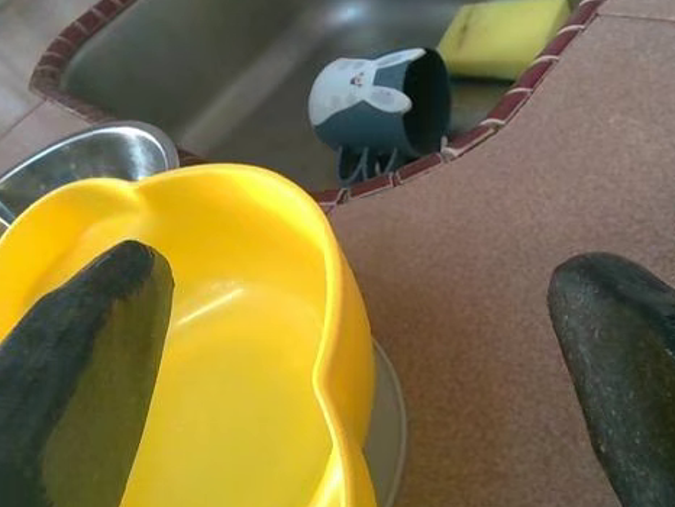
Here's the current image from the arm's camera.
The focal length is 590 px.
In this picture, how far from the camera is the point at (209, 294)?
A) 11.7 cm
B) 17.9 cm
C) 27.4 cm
B)
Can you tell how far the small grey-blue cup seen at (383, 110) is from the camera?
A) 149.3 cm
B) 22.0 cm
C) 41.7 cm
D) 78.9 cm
C)
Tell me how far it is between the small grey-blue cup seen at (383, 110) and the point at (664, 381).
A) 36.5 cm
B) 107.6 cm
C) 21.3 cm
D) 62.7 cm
A)
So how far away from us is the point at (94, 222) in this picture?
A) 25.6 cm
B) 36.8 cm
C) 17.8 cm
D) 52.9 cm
C)
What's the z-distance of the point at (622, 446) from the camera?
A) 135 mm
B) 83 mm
B)
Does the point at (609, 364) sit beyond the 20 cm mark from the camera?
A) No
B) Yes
A)
